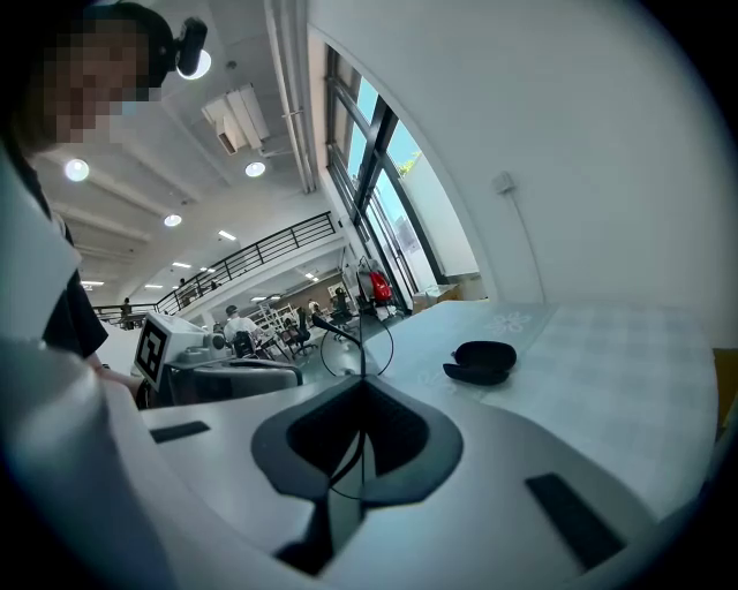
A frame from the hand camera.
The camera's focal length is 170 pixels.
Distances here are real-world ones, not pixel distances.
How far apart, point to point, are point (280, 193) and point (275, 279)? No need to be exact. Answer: Roughly 265 cm.
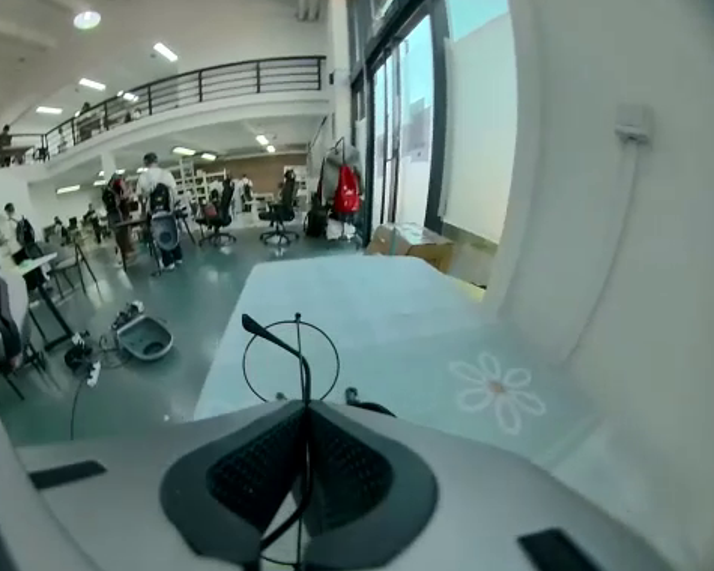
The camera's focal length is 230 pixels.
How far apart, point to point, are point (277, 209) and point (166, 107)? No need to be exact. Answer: Roughly 357 cm.
